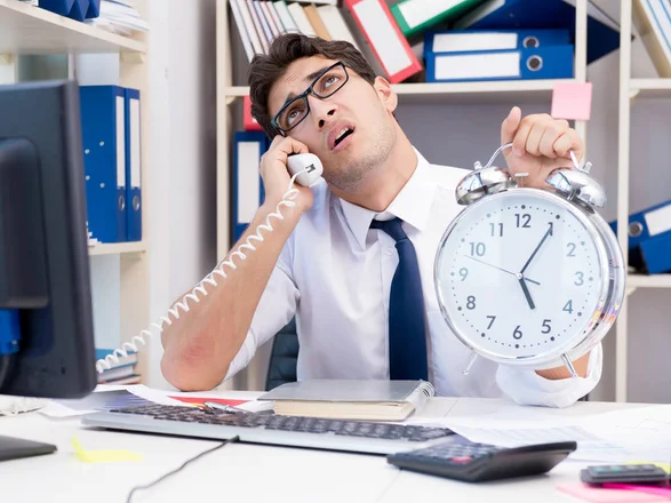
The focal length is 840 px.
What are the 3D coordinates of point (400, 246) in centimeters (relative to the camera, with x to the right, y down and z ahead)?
(13, -1, 173)

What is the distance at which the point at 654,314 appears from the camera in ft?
8.95

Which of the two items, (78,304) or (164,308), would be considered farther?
(164,308)

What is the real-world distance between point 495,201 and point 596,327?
235 mm

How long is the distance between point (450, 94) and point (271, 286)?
101cm

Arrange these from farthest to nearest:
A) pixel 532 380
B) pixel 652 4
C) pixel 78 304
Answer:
pixel 652 4
pixel 532 380
pixel 78 304

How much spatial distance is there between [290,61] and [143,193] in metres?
0.68

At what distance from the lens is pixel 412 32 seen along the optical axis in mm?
2507

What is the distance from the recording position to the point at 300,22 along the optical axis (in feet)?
8.41

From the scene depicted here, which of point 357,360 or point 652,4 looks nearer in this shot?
point 357,360

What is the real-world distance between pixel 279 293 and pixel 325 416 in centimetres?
63

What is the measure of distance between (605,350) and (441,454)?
187 cm

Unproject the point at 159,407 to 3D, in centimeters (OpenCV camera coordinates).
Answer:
(-27, 24, 131)

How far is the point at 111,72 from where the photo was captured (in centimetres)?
245

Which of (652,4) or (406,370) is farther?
(652,4)

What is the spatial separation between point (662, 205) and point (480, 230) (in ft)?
4.39

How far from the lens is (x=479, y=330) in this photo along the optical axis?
49.6 inches

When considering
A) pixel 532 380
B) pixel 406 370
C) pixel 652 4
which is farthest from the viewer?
pixel 652 4

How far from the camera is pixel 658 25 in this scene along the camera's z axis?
2.36m

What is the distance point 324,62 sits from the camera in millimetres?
1946

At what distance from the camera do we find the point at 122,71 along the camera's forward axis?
2.37 m

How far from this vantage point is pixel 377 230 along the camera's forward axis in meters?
1.83

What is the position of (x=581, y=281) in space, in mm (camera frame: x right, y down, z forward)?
(353, 44, 1208)
